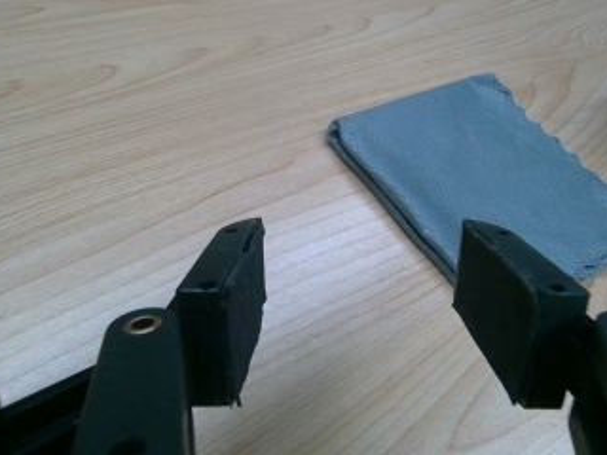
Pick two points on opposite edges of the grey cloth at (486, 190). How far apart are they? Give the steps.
True size ~ 13.0 cm
Opposite edges: (382, 105), (592, 276)
Apparent size = sqrt((592 - 382)**2 + (276 - 105)**2) = 271 px
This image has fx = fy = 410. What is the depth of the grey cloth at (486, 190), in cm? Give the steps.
Depth = focal length * true size / apparent size = 410 * 13.0 / 271 = 19.7 cm
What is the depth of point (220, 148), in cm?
18.7
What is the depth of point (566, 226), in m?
0.195
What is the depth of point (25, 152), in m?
0.167
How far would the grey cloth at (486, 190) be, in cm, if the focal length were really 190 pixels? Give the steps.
Depth = focal length * true size / apparent size = 190 * 13.0 / 271 = 9.1 cm
